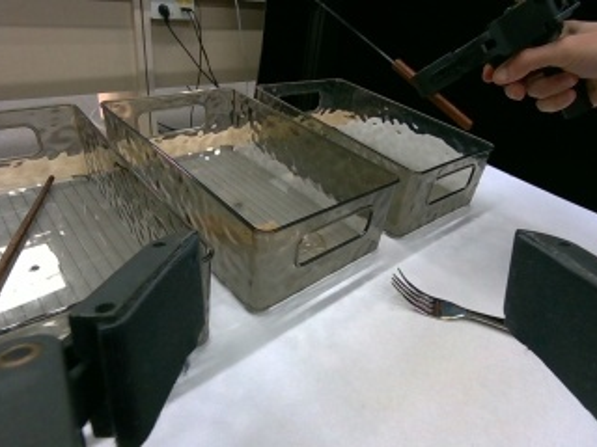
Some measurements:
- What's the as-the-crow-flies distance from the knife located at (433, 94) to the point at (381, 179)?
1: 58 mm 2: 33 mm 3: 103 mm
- 3
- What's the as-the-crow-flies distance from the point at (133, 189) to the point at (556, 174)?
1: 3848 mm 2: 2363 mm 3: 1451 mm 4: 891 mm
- 4
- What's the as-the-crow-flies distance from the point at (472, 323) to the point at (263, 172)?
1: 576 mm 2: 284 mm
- 2
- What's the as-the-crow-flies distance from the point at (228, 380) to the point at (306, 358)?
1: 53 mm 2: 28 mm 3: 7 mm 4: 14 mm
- 1
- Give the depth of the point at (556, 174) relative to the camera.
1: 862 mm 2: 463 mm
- 1
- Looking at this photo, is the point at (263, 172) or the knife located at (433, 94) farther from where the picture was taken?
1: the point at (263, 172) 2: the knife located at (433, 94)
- 1
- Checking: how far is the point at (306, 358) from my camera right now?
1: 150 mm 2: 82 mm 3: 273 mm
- 3
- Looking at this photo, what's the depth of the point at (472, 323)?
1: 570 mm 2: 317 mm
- 2
